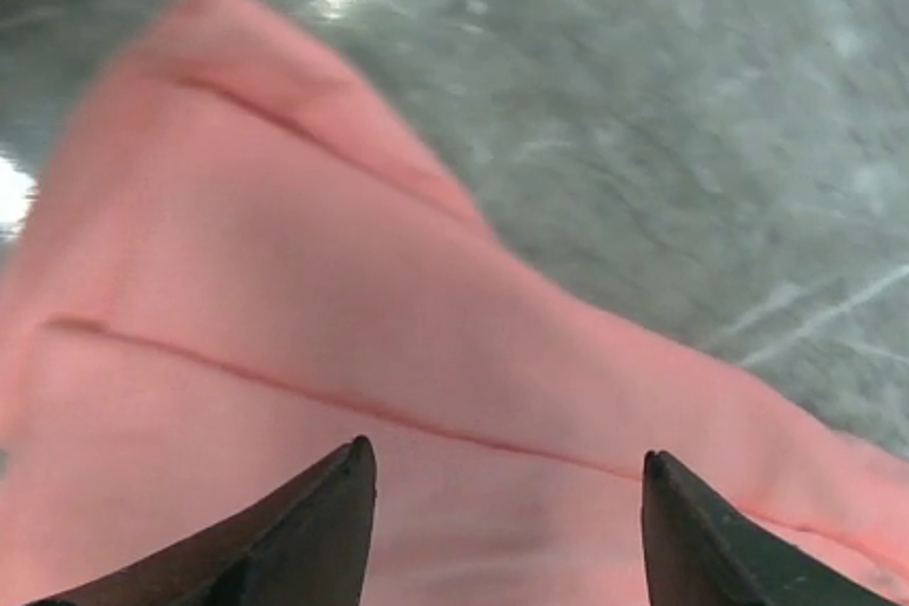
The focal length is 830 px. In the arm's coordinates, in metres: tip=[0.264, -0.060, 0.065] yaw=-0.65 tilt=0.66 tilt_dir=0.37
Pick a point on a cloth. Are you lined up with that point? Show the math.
Cloth: at (248, 278)
Going straight down, the gripper lands at: (438, 382)
Error right in the picture ~ -0.039 m
Error up in the picture ~ 0.026 m
Picture right, in the arm's axes = (cos(yaw), sin(yaw)) = (cos(-0.65), sin(-0.65)) = (0.796, -0.605)
Picture up, in the arm's axes = (-sin(yaw), cos(yaw)) = (0.605, 0.796)
Move = error right * picture right + error up * picture up = -0.039 * (0.796, -0.605) + 0.026 * (0.605, 0.796) = (-0.015, 0.044) m
Goal = tip + move = (0.264, -0.060) + (-0.015, 0.044) = (0.249, -0.016) m
Distance to move = sqrt((-0.015)**2 + 0.044**2) = 0.046 m
Lined up (within 0.02 m)? 0.046 >= 0.02, so no
